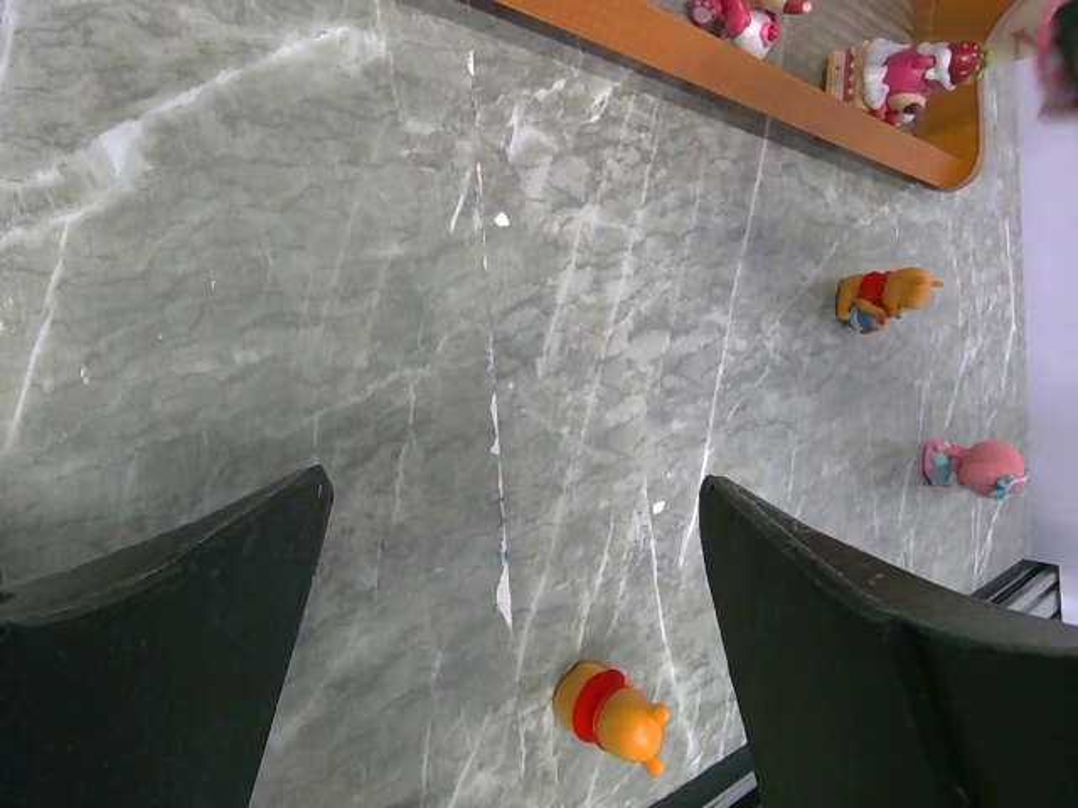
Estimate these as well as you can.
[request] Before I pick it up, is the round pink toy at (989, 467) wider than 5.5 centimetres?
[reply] nope
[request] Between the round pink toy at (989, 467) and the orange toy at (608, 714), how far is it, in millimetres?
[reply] Roughly 340 millimetres.
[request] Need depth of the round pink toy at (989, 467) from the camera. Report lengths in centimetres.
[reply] Maybe 43 centimetres.
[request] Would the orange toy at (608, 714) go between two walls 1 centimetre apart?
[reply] nope
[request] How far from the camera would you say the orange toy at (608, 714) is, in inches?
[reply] I'd estimate 9 inches.
